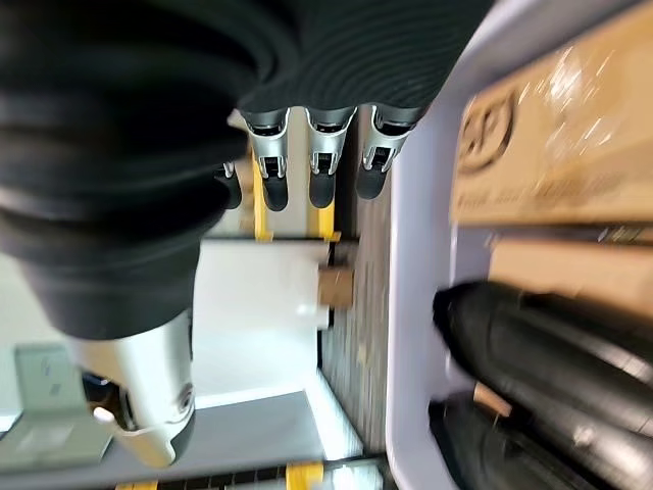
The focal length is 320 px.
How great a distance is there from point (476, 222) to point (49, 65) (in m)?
0.380

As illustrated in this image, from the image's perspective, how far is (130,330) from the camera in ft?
0.215

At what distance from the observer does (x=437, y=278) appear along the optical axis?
0.440 m

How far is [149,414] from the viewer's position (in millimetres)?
79

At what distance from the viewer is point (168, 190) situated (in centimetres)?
5.7

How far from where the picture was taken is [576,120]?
0.796 ft

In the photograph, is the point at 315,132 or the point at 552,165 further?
the point at 552,165

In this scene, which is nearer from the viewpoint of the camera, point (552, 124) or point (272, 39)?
point (272, 39)

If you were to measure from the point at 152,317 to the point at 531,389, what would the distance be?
37.2 centimetres

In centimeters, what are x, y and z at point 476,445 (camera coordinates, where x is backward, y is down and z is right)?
(-38.7, 22.1, 19.9)

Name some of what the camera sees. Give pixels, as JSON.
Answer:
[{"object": "box wall", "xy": [408, 306]}]

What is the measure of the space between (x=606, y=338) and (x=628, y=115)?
167 mm

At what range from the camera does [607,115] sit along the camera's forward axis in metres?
0.222

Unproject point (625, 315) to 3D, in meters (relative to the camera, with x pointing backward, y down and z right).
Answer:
(-0.248, 0.043, 0.245)

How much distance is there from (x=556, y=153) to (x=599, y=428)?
0.224m

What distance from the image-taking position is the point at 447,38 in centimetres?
6.7

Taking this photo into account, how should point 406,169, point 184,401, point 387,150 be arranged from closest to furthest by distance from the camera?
point 184,401, point 387,150, point 406,169

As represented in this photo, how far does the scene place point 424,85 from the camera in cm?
8.1
